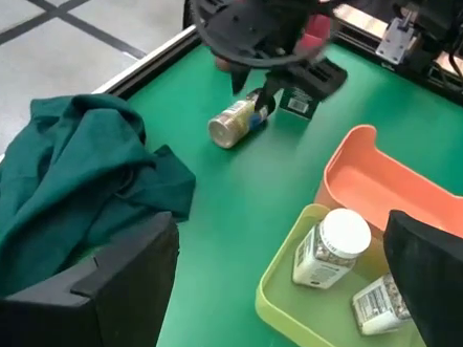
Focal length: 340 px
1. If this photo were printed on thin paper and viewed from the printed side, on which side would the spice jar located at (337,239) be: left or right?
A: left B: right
B
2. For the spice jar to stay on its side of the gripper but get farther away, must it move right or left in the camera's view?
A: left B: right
B
